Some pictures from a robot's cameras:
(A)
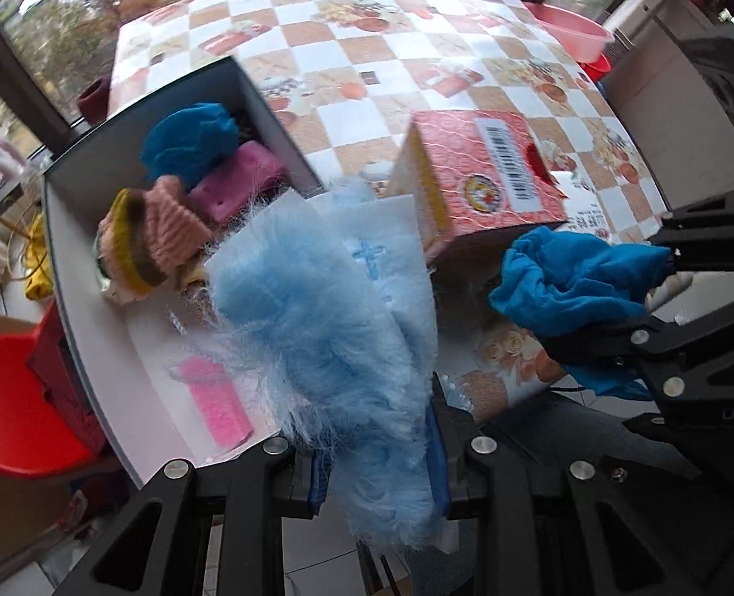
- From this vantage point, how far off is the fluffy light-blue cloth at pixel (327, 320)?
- Approximately 0.070 m.
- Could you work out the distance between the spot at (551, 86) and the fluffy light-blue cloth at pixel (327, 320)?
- That's roughly 0.561 m.
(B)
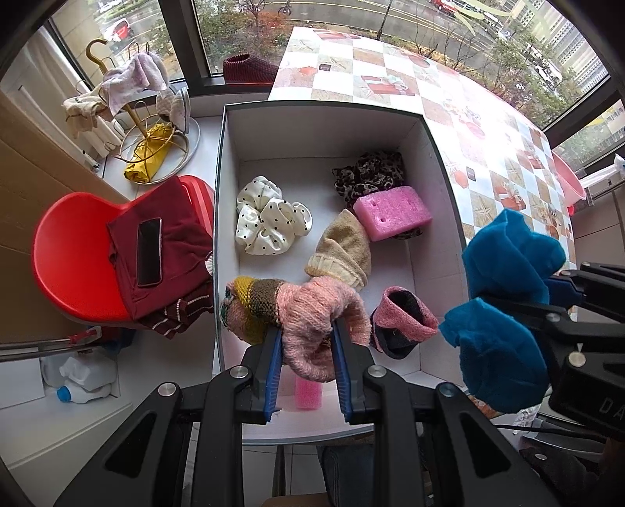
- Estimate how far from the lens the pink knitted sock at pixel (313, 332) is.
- It's about 0.103 m away.
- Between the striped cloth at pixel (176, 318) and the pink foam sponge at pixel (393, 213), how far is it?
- They're about 0.479 m apart.
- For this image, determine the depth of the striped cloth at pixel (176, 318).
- The striped cloth at pixel (176, 318) sits about 0.468 m away.
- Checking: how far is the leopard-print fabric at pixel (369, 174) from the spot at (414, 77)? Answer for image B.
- roughly 0.328 m
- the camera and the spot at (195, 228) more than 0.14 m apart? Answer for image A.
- Yes.
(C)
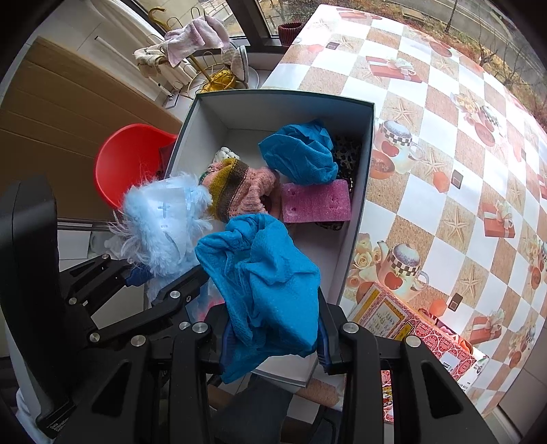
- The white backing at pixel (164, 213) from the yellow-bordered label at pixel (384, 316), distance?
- Somewhere around 0.191 m.
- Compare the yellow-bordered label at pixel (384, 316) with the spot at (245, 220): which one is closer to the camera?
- The spot at (245, 220).
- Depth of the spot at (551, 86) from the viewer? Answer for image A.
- Estimated at 0.394 m.
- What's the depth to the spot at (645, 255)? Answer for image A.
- Depth: 0.098 m.
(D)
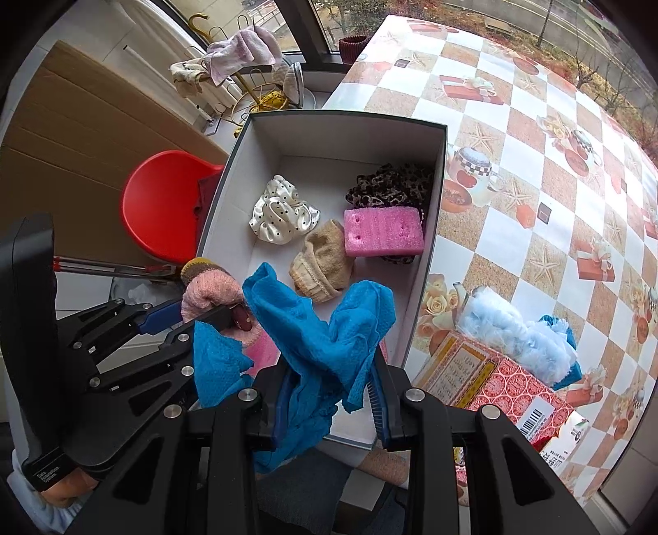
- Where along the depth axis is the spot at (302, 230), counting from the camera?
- The camera is 0.266 m from the spot at (302, 230).
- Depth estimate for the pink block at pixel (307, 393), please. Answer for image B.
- The camera is 0.191 m from the pink block at pixel (307, 393).
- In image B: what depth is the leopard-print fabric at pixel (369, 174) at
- Depth: 0.243 m.
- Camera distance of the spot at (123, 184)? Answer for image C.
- Roughly 0.498 m.
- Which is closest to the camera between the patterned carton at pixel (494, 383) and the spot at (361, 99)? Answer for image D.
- The patterned carton at pixel (494, 383), by the look of it.
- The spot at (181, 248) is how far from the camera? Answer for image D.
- About 0.574 m.
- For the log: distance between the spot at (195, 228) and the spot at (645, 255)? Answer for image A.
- About 0.260 m.
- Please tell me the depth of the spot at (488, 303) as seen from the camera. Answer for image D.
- Looks like 0.206 m.
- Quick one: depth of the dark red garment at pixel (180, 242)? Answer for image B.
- It's 0.487 m away.
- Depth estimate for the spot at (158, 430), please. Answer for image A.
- It's roughly 0.210 m from the lens.
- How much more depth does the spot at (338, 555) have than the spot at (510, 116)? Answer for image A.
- It's 0.546 m farther away.
